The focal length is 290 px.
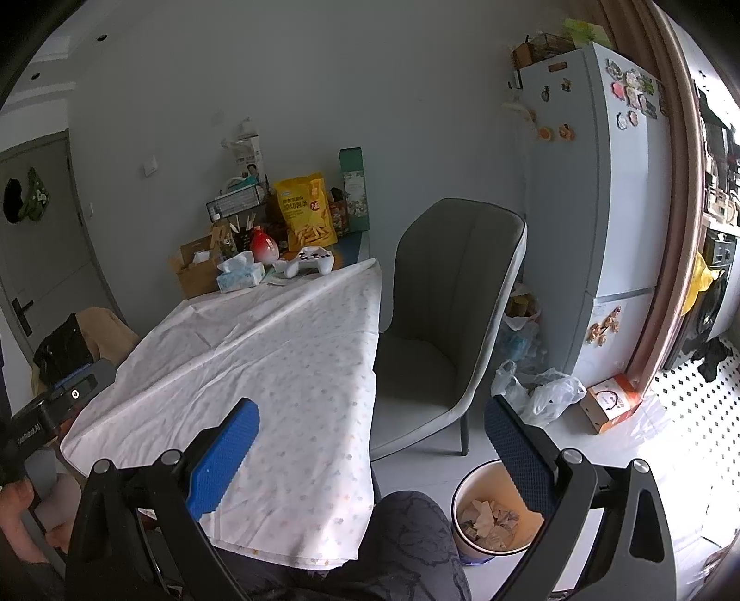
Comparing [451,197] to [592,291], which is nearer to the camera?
[592,291]

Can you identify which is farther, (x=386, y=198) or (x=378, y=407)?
(x=386, y=198)

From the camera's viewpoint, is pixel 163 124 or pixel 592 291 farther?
pixel 163 124

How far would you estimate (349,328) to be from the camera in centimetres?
56.2

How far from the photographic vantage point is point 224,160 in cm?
103.3

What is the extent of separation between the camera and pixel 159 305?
4.726 feet

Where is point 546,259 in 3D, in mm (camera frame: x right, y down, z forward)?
(745, -245, 1020)

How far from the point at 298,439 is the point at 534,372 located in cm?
105.8

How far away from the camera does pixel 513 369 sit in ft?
3.29

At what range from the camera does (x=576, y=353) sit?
2.862 feet

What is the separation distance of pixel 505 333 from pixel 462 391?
1.780 ft

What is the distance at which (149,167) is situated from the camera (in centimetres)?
99.4

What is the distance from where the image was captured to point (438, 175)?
3.512 ft

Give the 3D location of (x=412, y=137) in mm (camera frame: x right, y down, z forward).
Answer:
(174, -739, 994)

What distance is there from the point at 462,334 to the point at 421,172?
73.3 cm

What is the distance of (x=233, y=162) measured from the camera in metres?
1.04

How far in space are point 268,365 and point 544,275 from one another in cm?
113.1

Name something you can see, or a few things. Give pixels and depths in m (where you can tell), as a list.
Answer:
- cloth [259,370]: 0.486 m
- grey chair [444,324]: 0.847 m
- tissue box [241,275]: 0.793 m
- fridge [601,194]
- round waste bin [490,523]: 0.582 m
